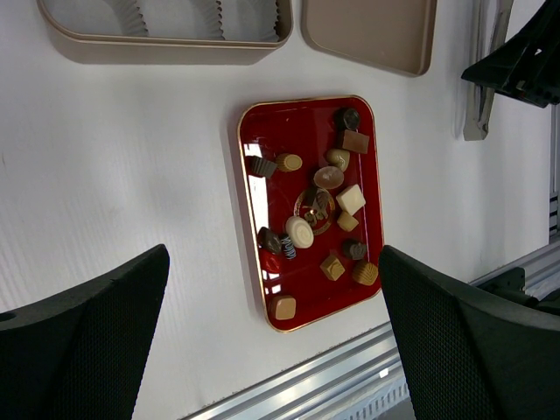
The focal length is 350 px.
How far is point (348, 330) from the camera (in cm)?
43.5
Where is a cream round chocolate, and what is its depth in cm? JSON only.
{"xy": [298, 229], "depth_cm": 36.7}
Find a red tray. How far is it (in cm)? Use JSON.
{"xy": [298, 127], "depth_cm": 36.5}
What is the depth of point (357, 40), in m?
0.389
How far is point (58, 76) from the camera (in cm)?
26.4
